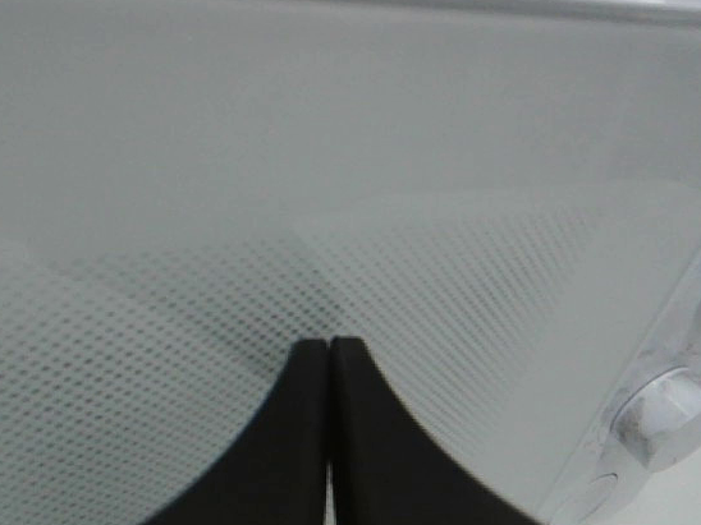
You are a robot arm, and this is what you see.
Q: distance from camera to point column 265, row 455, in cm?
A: 7.9 cm
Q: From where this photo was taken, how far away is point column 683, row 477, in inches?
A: 14.3 in
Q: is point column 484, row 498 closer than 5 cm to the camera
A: no
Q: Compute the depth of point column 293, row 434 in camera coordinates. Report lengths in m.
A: 0.084 m
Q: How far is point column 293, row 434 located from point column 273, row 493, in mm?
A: 14 mm
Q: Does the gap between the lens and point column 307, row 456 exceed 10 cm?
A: no
